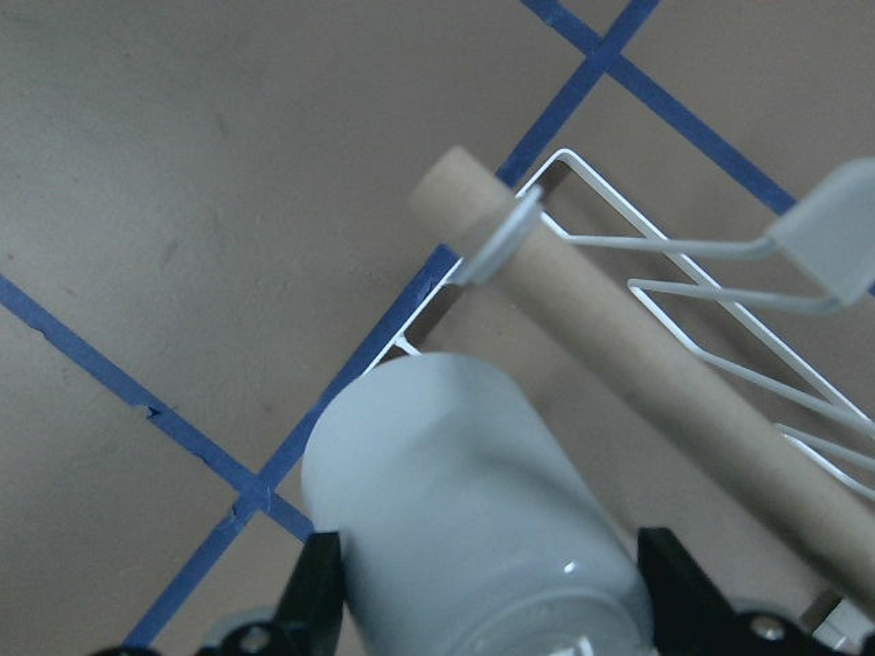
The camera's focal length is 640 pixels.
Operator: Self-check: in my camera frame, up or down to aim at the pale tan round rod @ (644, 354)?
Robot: up
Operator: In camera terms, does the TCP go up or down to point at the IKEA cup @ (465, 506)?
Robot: up
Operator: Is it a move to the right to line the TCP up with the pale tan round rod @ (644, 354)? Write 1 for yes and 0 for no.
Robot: 1
